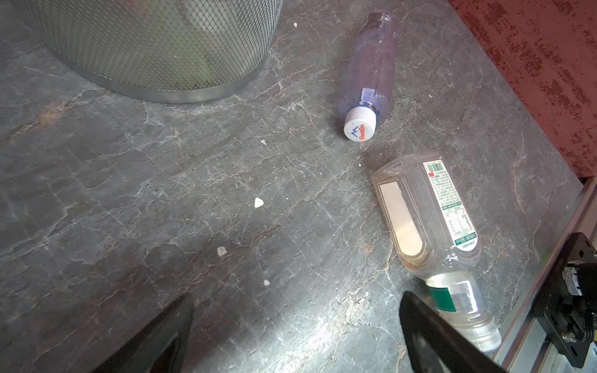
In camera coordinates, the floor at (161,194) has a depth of seventeen centimetres.
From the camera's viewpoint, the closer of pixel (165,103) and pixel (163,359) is pixel (163,359).
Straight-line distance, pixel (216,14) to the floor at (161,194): thirteen centimetres.
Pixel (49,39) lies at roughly fifteen centimetres from the camera.
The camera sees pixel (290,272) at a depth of eighteen centimetres.
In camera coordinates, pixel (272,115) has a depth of twenty-three centimetres.
